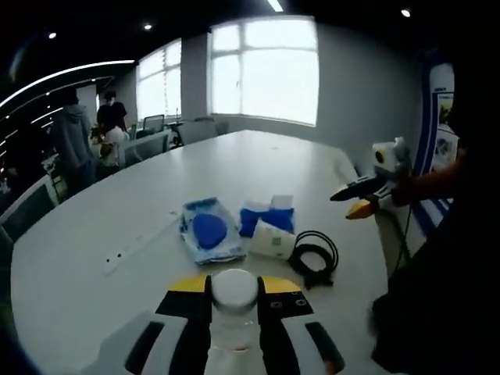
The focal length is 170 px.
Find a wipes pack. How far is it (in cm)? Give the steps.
Pixel: (209, 231)
Opposite edges: (183, 238), (235, 224)
Apparent size = √((235 − 183)² + (238 − 224)²) = 54 px
Physical size ≈ 13.0 cm
Depth = focal length × physical size / apparent size = 170 × 13.0 / 54 = 40.9 cm
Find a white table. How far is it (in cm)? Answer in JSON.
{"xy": [258, 168], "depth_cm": 74.0}
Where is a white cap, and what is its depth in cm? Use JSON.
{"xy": [234, 291], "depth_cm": 9.1}
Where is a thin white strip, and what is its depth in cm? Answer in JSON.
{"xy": [141, 246], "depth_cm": 34.0}
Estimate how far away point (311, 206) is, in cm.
49.5
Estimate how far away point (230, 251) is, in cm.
32.8
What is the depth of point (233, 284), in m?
0.095
